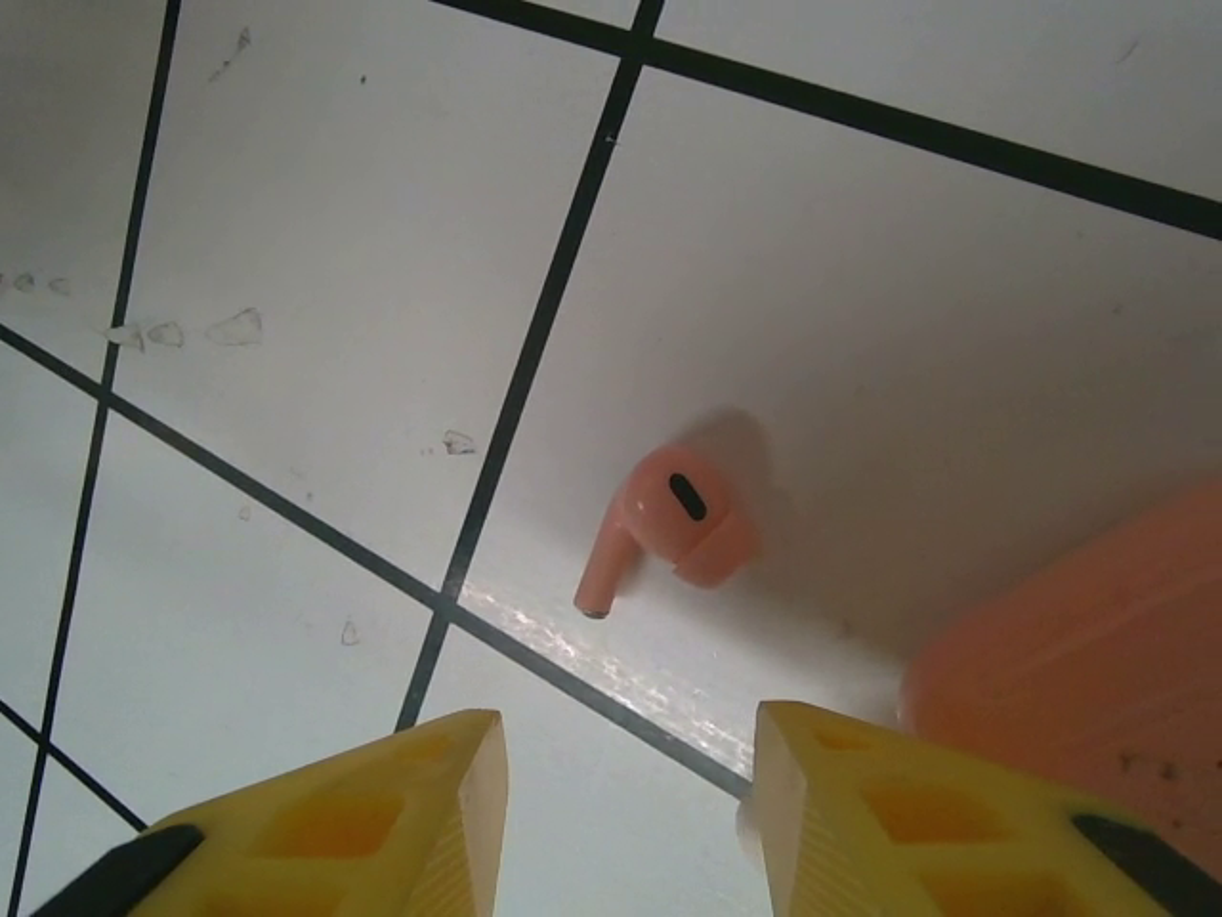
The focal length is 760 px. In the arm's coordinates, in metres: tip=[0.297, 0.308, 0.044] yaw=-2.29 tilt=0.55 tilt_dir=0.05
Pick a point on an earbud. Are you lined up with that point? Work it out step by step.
Earbud: pixel (669, 526)
Spot straight below the gripper: (702, 665)
Gap right in the picture ≈ 0.000 m
Gap up in the picture ≈ 0.025 m
Picture right, in the arm's axes = (cos(yaw), sin(yaw)) = (cos(-2.29), sin(-2.29)) = (-0.659, -0.752)
Picture up, in the arm's axes = (-sin(yaw), cos(yaw)) = (0.752, -0.659)
Move = gap right · picture right + gap up · picture up = 0.000 · (-0.659, -0.752) + 0.025 · (0.752, -0.659) = (0.019, -0.016) m
Goal = tip + move = (0.297, 0.308) + (0.019, -0.016) = (0.316, 0.292) m
Distance to move = √(0.019² + (-0.016)²) = 0.025 m
Lined up (within 0.02 m)? 0.025 ≥ 0.02, so no
